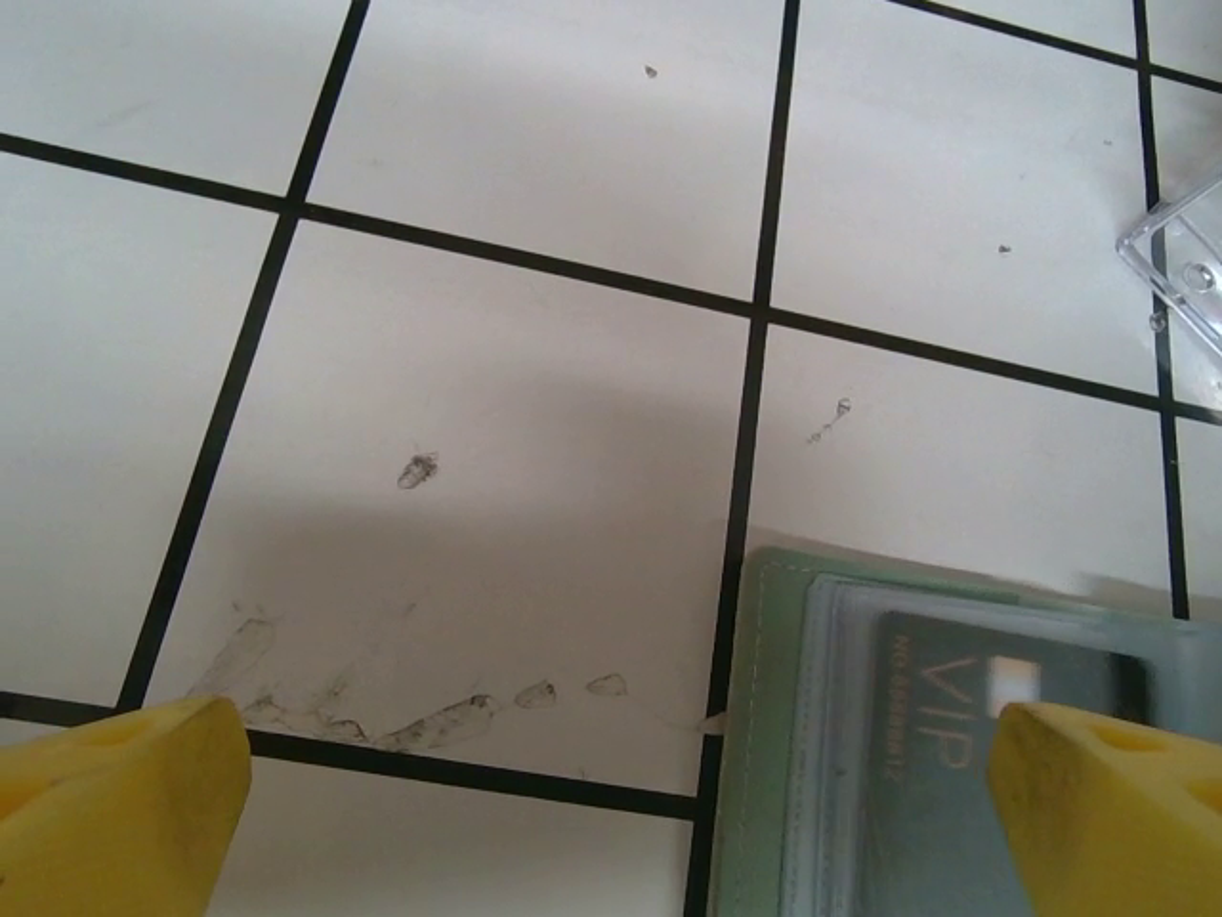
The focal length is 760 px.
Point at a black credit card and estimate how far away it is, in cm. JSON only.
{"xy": [936, 858], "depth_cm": 13.6}
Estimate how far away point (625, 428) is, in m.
0.151
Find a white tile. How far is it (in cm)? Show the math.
Location: (516, 123)
Endpoints: (341, 101), (766, 148)
Apparent size = sqrt((766 - 341)^2 + (148 - 101)^2) = 428 px
Real size ≈ 9.5 cm
Depth = focal length * real size / apparent size = 760 * 9.5 / 428 = 16.9 cm
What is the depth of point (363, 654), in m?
0.132
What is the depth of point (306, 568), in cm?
13.4
